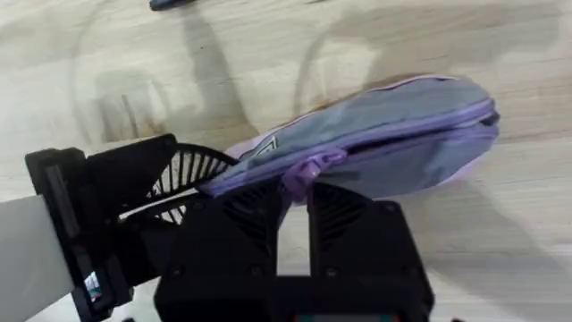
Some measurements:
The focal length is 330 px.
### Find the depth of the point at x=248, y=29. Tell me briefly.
The z-distance from the camera to the point at x=248, y=29 is 28.6 cm.

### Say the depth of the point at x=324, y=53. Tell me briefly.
The point at x=324, y=53 is at a depth of 27.6 cm.

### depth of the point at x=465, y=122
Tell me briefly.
The point at x=465, y=122 sits 18.5 cm from the camera.

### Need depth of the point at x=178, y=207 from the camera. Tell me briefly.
The point at x=178, y=207 sits 22.3 cm from the camera.

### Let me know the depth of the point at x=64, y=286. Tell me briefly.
From the lens, the point at x=64, y=286 is about 17.1 cm away.

